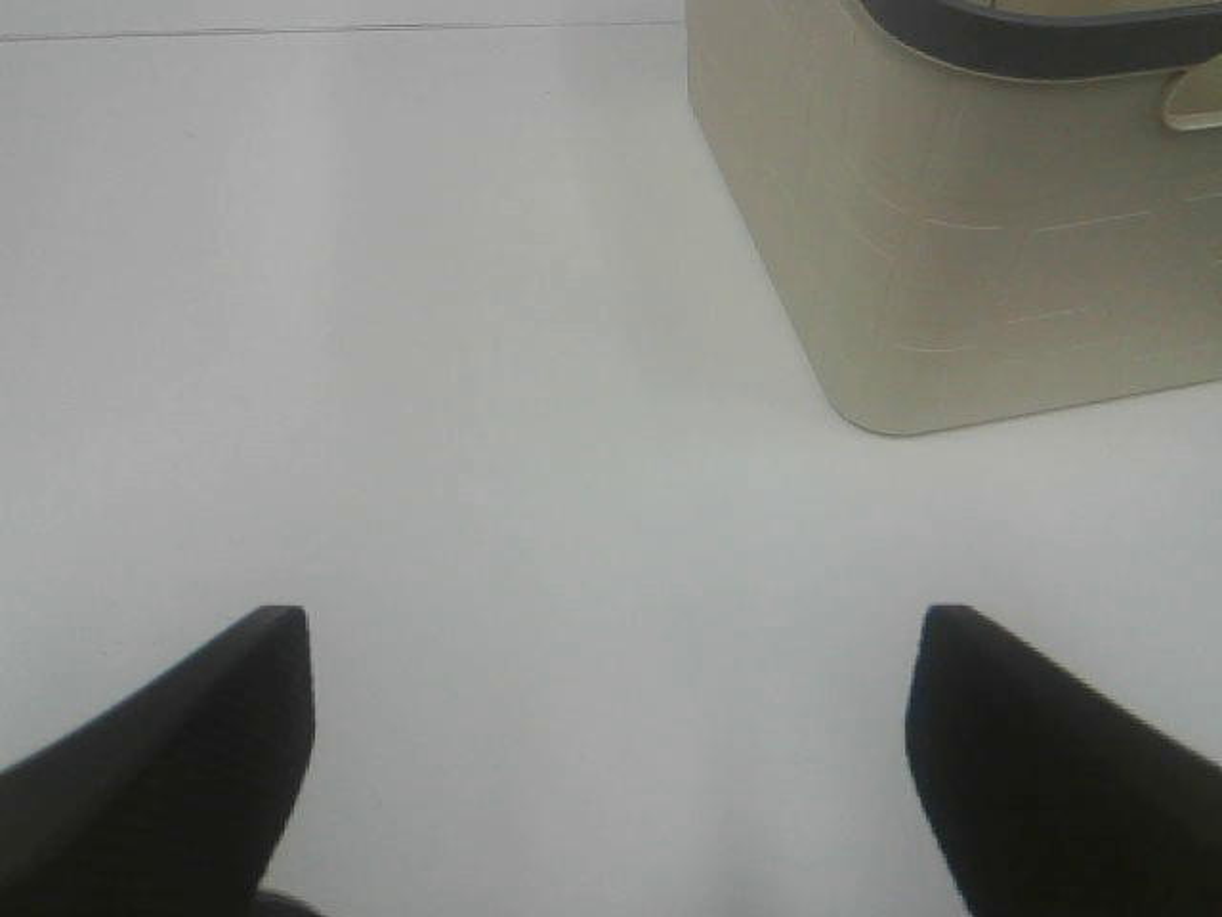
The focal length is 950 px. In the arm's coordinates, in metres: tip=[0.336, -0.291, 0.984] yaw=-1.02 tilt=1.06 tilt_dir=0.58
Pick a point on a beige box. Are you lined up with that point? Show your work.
Beige box: pixel (957, 230)
Going straight down, the gripper lands: below the picture
Offset right in the picture ~ 0.121 m
Offset up in the picture ~ 0.216 m
Picture right, in the arm's axes = (cos(yaw), sin(yaw)) = (cos(-1.02), sin(-1.02)) = (0.523, -0.852)
Picture up, in the arm's axes = (-sin(yaw), cos(yaw)) = (0.852, 0.523)
Move = offset right * picture right + offset up * picture up = 0.121 * (0.523, -0.852) + 0.216 * (0.852, 0.523) = (0.247, 0.010) m
New position = tip + move = (0.336, -0.291) + (0.247, 0.010) = (0.583, -0.281) m
Length of the move = sqrt(0.247**2 + 0.010**2) = 0.247 m
Lined up (within 0.02 m)? 0.247 >= 0.02, so no
